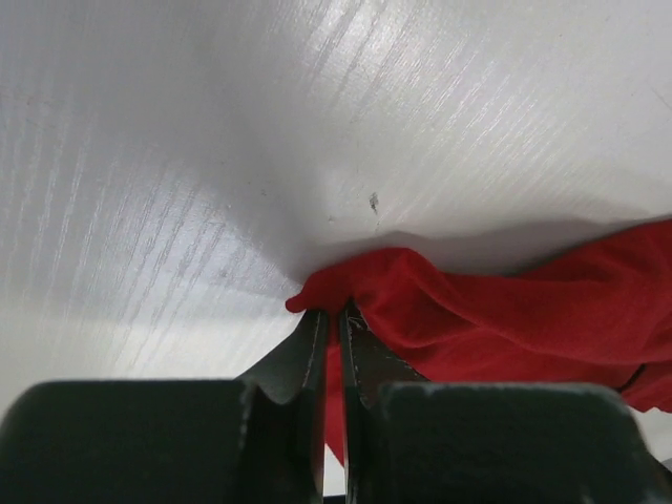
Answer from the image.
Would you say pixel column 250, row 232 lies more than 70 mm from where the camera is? yes
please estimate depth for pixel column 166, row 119 around 8.7 cm
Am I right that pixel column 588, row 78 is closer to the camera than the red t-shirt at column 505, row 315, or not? yes
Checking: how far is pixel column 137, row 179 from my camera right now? around 9.5 cm
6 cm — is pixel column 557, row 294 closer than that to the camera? no
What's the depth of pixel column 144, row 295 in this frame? around 12.2 cm
